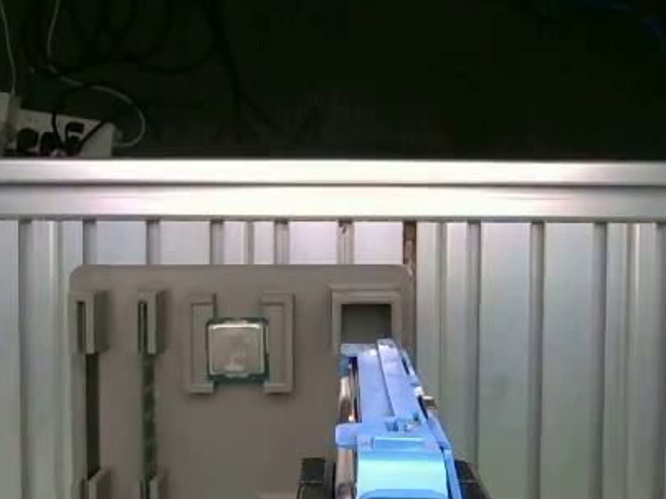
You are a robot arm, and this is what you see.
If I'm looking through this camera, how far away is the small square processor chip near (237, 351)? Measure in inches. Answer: about 15.3 inches
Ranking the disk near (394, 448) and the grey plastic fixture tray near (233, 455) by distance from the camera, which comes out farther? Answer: the grey plastic fixture tray
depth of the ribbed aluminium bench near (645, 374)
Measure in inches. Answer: about 16.1 inches
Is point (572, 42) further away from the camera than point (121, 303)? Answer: yes
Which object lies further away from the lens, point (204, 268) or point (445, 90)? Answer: point (445, 90)
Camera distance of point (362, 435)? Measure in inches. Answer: about 5.8 inches
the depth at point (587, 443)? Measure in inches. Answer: about 16.2 inches
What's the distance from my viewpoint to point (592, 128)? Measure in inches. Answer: about 48.4 inches
